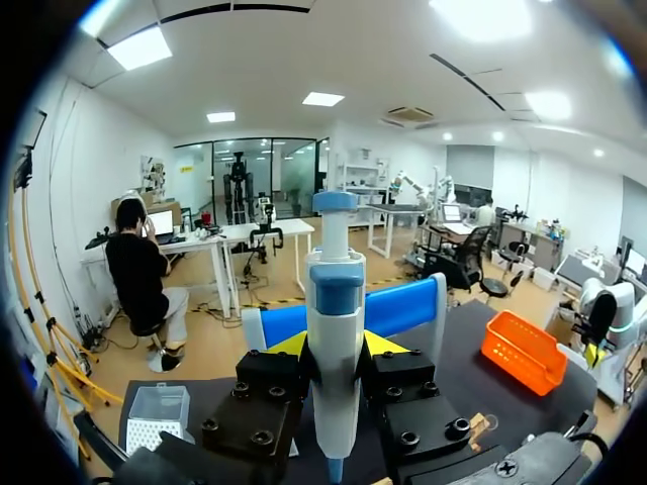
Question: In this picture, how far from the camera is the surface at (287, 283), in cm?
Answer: Approx. 242.0 cm.

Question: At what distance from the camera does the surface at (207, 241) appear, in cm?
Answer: Approx. 142.8 cm.

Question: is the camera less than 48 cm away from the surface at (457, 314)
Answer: No.

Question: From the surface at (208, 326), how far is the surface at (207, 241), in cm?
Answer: Approx. 75.7 cm.

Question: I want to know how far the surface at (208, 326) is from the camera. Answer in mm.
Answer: Approx. 1570 mm.

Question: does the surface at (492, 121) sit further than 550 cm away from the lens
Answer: No.

